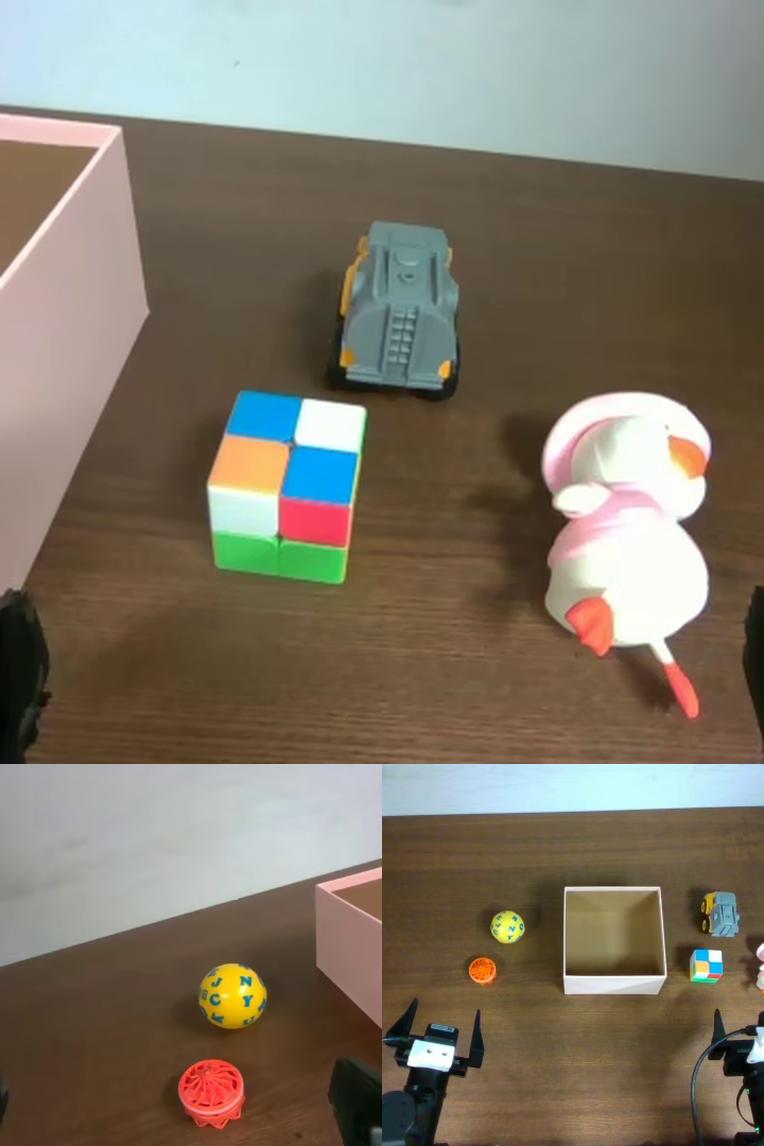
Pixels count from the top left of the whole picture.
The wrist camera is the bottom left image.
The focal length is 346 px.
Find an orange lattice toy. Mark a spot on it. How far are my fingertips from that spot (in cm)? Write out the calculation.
Where the fingertips would meet: at (169, 1077), depth ≈ 9.5 cm
Orange lattice toy: at (211, 1092), depth ≈ 26.6 cm
Ahead = object depth − fingertip depth = 26.6 − 9.5 = 17.1 cm
Right of the fingertips ≈ 3.1 cm
Down from the fingertips ≈ 7.2 cm
Straight-line distance = √(ahead² + right² + down²) = √(17.1² + 3.1² + 7.2²) = 18.8 cm
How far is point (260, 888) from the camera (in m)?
0.646
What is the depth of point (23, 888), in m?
0.575
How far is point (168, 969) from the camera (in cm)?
48.9
